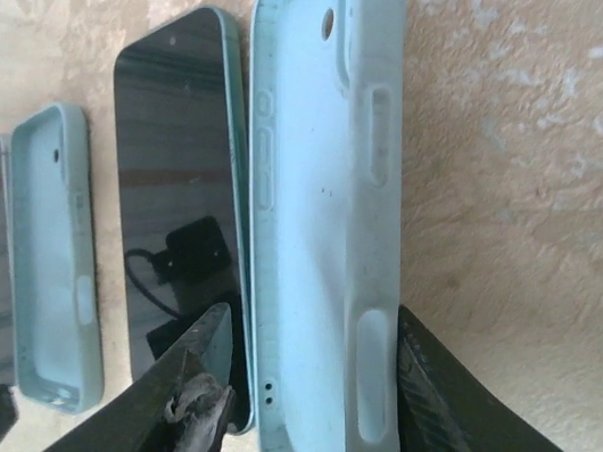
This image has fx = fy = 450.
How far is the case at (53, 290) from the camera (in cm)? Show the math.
True size ≈ 15.3 cm
Edge pixels: (43, 110), (61, 410)
Size in pixels = √((61 - 43)² + (410 - 110)²) = 301 px
Distance from the camera = focal length × true size / size in pixels = 450 × 15.3 / 301 = 22.9 cm
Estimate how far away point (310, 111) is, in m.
0.124
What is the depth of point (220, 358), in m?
0.087
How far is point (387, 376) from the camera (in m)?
0.078
